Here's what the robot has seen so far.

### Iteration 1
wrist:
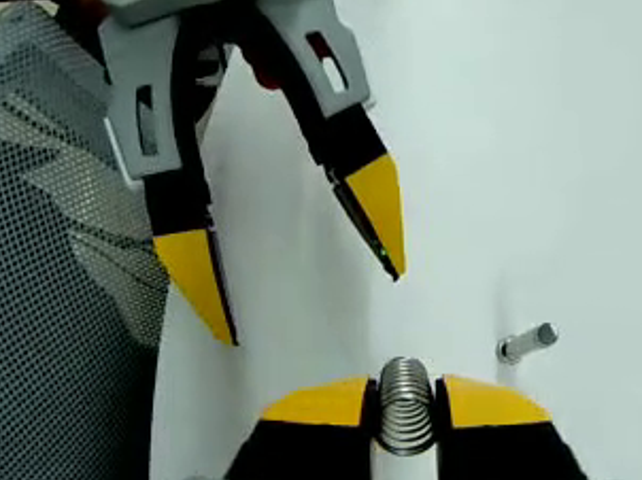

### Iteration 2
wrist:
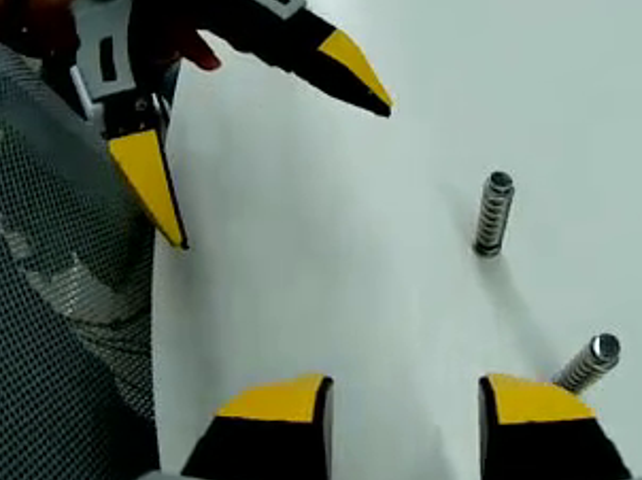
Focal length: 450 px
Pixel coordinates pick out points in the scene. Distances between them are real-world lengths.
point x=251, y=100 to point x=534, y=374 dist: 294 millimeters
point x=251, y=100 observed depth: 361 millimeters
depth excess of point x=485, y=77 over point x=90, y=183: 57 millimeters
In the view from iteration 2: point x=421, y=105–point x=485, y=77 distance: 67 millimeters
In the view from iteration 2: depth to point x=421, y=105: 327 millimeters
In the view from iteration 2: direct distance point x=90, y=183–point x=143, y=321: 98 millimeters
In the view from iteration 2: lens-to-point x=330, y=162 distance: 304 millimeters
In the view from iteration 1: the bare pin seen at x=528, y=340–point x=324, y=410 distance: 139 millimeters
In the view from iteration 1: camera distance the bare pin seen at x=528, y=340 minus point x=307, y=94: 27 millimeters
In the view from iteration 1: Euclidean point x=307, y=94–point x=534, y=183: 178 millimeters
